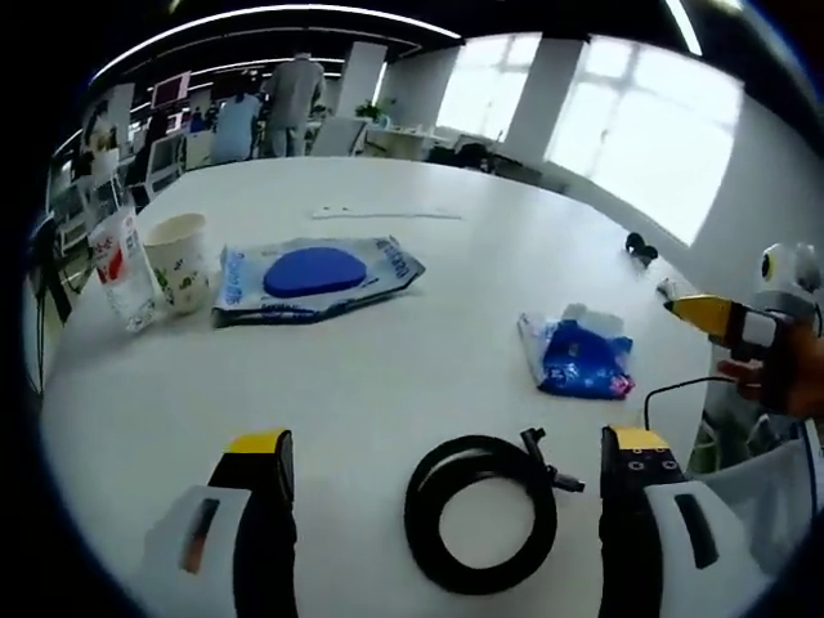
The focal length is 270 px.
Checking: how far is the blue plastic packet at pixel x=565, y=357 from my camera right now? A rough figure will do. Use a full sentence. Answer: The distance between the lens and the blue plastic packet at pixel x=565, y=357 is 26 centimetres.
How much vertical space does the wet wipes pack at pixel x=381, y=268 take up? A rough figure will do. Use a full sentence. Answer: As it sits, the wet wipes pack at pixel x=381, y=268 is 2 centimetres tall.
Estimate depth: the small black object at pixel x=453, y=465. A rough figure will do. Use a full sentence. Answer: Seen from the camera, the small black object at pixel x=453, y=465 lies at a depth of 16 centimetres.
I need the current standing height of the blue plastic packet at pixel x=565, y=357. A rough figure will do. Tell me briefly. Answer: The blue plastic packet at pixel x=565, y=357 stands 4 centimetres high.
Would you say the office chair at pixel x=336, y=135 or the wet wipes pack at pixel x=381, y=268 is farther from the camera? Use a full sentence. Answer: Depth comparison of the office chair at pixel x=336, y=135 and the wet wipes pack at pixel x=381, y=268: the farther is the office chair.
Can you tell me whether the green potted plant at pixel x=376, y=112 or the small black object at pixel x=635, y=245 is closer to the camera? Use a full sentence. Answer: The green potted plant at pixel x=376, y=112 and the small black object at pixel x=635, y=245 differ in depth, and the closer of them is the small black object.
